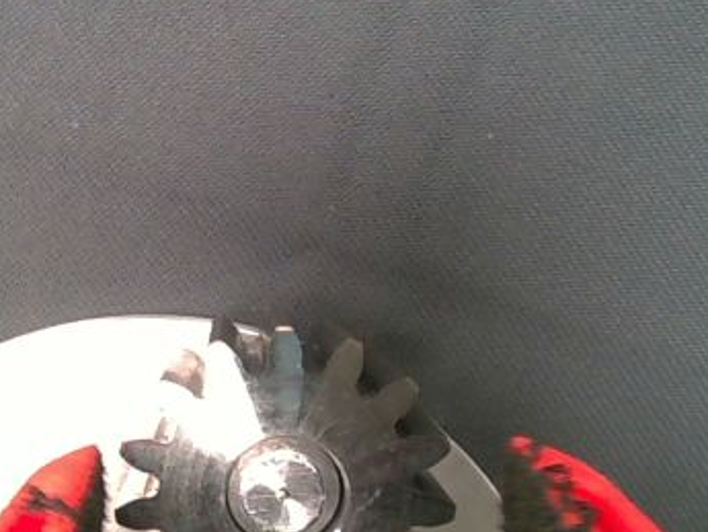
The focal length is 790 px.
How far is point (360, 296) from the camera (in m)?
0.135
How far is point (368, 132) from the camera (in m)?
0.135
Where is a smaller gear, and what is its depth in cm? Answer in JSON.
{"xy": [292, 496], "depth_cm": 9.0}
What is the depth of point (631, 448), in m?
0.138
